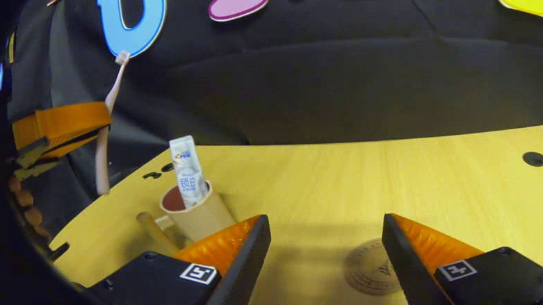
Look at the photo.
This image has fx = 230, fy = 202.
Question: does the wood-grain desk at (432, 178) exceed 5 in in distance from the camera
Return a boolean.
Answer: true

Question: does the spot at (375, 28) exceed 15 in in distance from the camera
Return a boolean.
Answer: false

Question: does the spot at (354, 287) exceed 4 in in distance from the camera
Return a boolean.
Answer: true

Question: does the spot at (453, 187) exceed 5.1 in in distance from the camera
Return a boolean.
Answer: true

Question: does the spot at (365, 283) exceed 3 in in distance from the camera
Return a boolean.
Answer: true

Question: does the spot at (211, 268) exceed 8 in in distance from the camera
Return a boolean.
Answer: false

